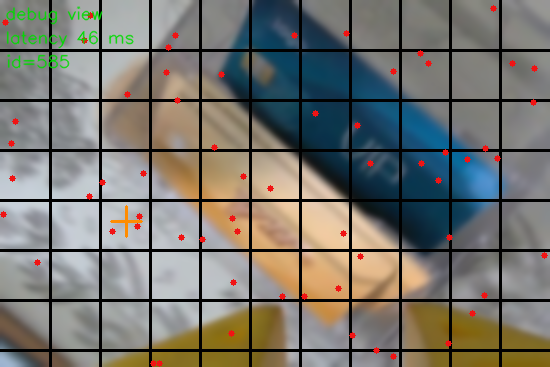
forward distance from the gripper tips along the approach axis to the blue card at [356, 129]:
7.5 centimetres.
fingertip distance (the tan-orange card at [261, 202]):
8.2 centimetres.
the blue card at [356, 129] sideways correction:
Right: 0.5 centimetres.
